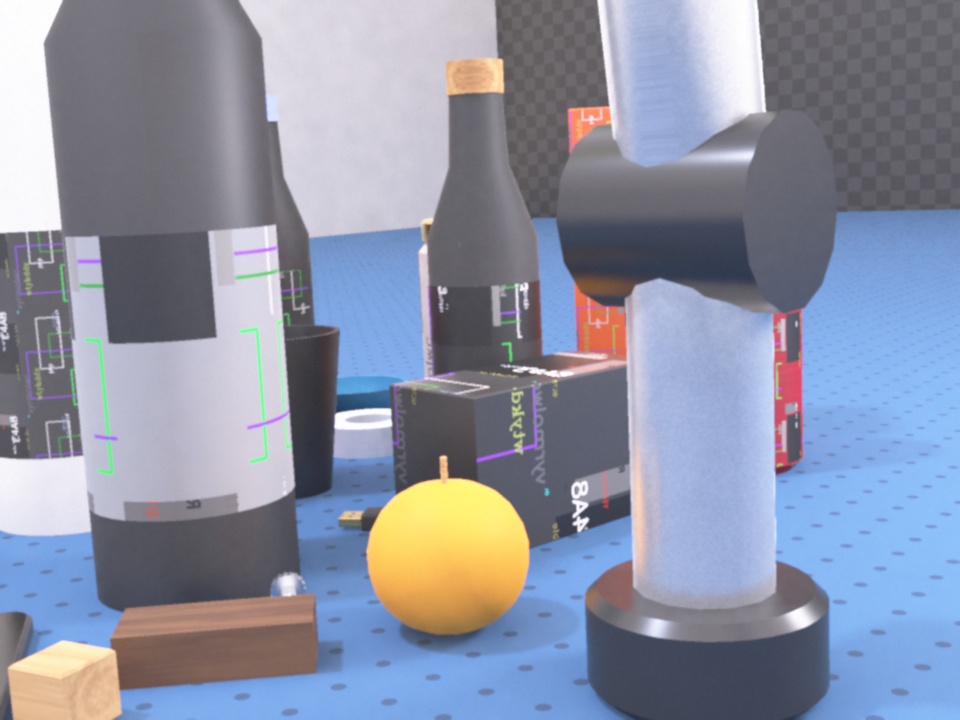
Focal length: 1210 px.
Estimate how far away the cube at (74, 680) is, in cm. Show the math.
Physical size ≈ 3.3 cm
Endpoints: (9, 680), (117, 680)
Size in pixels = 117 − 9 = 108 px
Distance from the camera = focal length × physical size ÷ size in pixels = 1210 × 3.3 ÷ 108 = 37.0 cm
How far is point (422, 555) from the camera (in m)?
0.434
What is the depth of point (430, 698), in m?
0.404
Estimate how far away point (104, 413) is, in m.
0.488
